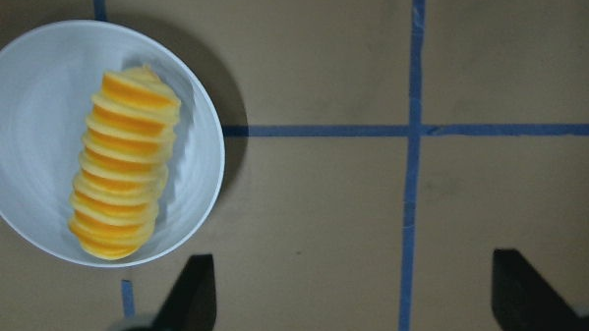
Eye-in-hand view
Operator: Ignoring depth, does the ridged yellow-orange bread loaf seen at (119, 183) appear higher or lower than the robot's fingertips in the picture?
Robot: In the picture, the ridged yellow-orange bread loaf seen at (119, 183) appears higher than the robot's fingertips.
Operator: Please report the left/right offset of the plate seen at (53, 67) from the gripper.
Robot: That's 0.220 meters left.
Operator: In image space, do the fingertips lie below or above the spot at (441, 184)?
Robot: In the picture, the fingertips are below the spot at (441, 184).
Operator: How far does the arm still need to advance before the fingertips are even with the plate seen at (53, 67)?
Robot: 0.207 meters forward.
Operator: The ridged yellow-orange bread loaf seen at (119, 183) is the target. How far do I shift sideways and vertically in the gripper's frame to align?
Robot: Move the gripper 0.157 meters left and 0.023 meters down.
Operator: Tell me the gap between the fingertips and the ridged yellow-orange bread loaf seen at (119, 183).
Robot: That's about 0.235 meters.
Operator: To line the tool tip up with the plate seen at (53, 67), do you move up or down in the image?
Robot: It's up.
